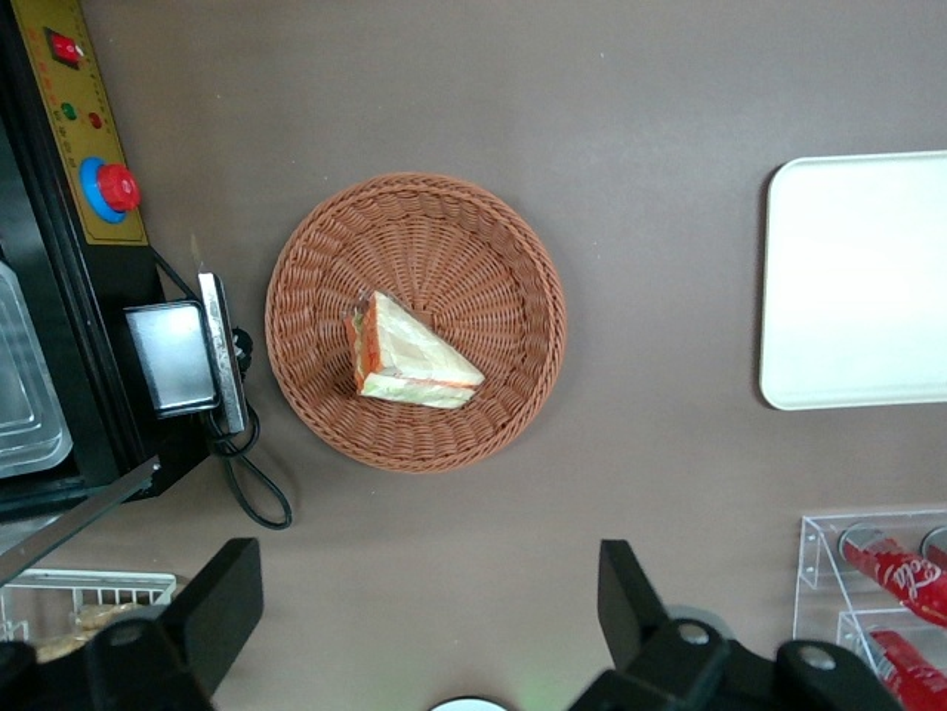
- In the camera's view, which way, right or left, should the sandwich be pushed to move it away from the gripper?
- Left.
- If the gripper visits the sandwich and then comes home, is the outward part of the trip rightward as seen from the wrist camera?
- No.
